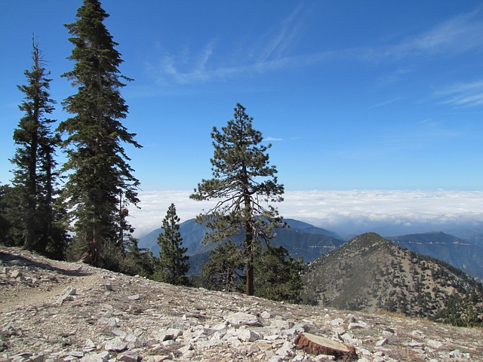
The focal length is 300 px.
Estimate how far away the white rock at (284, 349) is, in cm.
544.1
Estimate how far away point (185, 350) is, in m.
5.57
